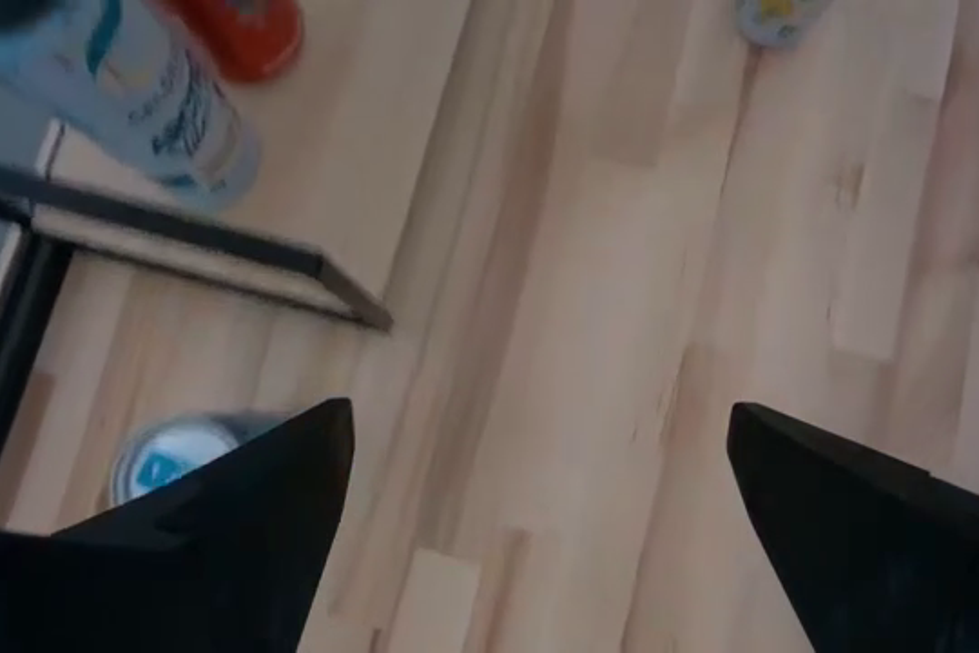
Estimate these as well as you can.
Prompt: If this were one lens of a stereo pair, which would show the larger disparity between left and right images: the orange aluminium can near (249, 29) or the blue-topped can near (91, 55)?
[1] the orange aluminium can
[2] the blue-topped can
Response: 2

Prompt: If the camera image were mistakenly flipped horizontally, would the blue-topped can near (91, 55) appear to the left or right of the gripper?
[1] left
[2] right
Response: 2

